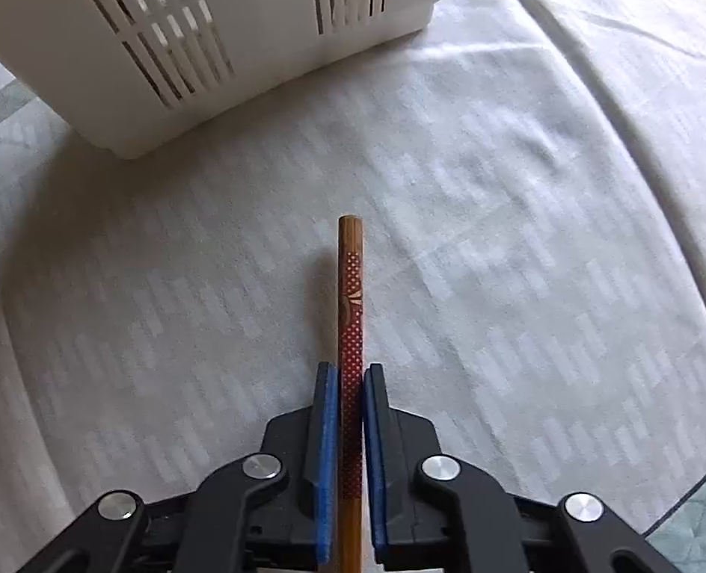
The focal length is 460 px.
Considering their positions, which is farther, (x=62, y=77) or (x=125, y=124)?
(x=125, y=124)

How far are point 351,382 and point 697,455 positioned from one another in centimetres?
13.5

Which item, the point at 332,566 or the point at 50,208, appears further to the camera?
the point at 50,208

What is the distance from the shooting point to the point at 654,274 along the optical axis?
13.9 cm

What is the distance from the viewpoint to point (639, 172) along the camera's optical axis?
146 millimetres

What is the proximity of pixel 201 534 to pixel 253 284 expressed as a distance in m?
0.088

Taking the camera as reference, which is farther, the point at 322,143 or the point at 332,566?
the point at 322,143

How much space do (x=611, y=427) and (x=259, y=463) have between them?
0.379ft

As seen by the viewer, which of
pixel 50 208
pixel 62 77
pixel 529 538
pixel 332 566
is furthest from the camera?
pixel 50 208

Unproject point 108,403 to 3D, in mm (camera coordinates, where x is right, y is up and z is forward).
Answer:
(-81, -40, 135)

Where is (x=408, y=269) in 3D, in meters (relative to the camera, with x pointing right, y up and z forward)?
(0.017, 0.005, 0.141)

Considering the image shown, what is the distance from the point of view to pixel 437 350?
0.449 ft

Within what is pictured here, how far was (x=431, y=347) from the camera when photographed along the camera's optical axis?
0.450 ft

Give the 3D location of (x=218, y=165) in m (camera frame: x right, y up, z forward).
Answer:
(-0.046, 0.041, 0.148)

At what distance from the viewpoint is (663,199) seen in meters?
0.144

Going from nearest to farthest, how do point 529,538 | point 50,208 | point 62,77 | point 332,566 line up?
point 529,538 < point 62,77 < point 332,566 < point 50,208

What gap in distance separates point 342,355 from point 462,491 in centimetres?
5.9

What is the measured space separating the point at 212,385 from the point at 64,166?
4.11 inches

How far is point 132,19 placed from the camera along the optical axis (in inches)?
3.56

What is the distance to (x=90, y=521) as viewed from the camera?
0.062 m

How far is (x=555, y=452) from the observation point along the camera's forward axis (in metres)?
0.131

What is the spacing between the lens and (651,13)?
15.9cm
